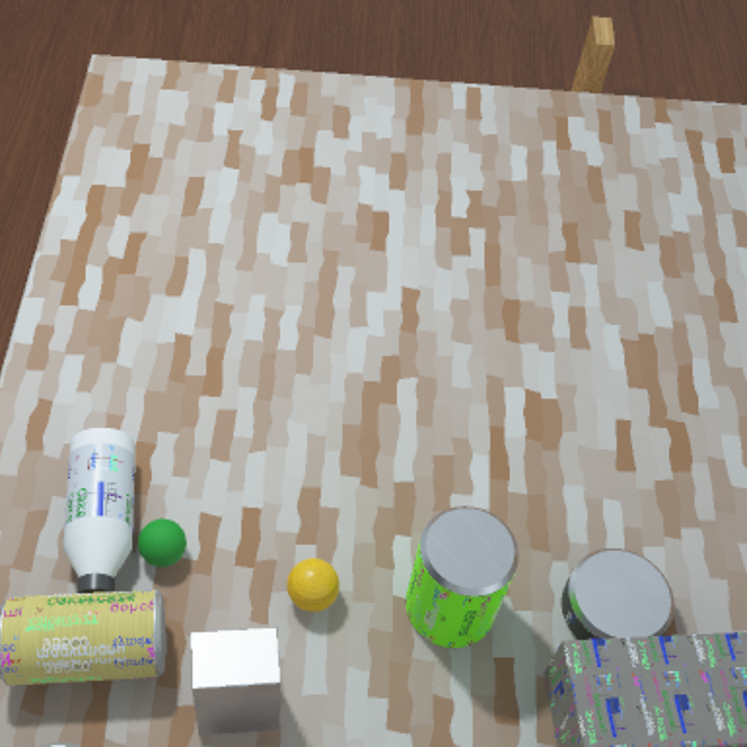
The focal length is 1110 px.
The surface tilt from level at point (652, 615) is 0°.
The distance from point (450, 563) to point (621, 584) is 169 mm.
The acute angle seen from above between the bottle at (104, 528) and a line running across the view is 84°.
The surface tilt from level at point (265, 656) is 0°.
